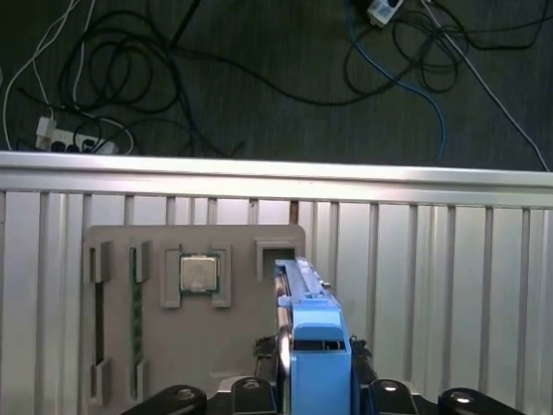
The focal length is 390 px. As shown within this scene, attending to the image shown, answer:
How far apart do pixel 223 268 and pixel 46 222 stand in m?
0.176

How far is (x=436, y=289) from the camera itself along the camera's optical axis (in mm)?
392

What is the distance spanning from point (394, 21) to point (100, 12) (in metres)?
0.909

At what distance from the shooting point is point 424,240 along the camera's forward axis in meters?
0.392

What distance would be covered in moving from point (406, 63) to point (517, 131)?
0.423m

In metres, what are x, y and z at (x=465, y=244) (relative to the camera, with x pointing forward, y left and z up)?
(0.394, -0.191, -0.037)

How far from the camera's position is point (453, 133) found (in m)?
1.241

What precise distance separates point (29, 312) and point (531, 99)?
1450 millimetres

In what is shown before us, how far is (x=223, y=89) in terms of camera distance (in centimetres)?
120.6

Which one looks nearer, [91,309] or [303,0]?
[91,309]

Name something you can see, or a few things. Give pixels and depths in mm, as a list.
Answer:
- processor chip [197,274]: 360 mm
- disk [313,335]: 133 mm
- green memory stick [136,314]: 355 mm

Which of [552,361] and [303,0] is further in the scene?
[303,0]

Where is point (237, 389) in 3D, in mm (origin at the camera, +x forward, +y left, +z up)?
(107, 11, -50)

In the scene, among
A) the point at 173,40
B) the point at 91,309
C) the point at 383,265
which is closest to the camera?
the point at 91,309

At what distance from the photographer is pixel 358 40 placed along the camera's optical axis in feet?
4.016

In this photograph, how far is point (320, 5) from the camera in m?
1.216

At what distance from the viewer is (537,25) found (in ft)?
4.112

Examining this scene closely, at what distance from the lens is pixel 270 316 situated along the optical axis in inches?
14.73
